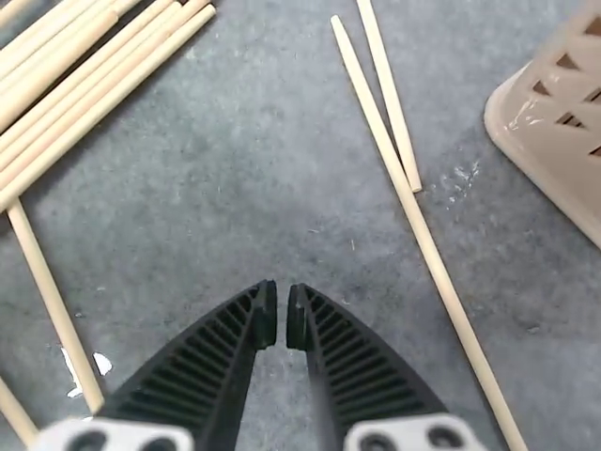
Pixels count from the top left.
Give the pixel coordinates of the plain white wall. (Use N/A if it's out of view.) N/A
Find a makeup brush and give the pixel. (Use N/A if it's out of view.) N/A
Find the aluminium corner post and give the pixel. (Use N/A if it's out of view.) N/A
